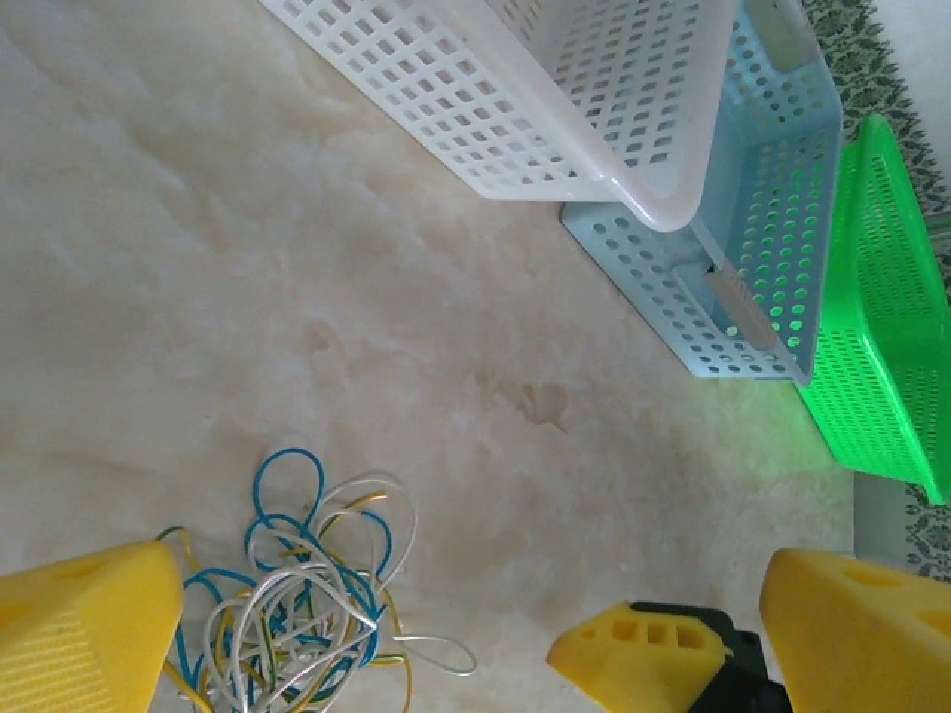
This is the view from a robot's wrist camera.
Getting the white basket seen at (546, 100) to the blue basket seen at (728, 285) means moving it which way on screen, right or left?
right
Quick one: is the blue basket seen at (728, 285) farther from the lens than the white basket seen at (546, 100), or closer?
farther
In image coordinates, must the blue basket seen at (728, 285) move up or down to reach the white basket seen at (546, 100)?
up
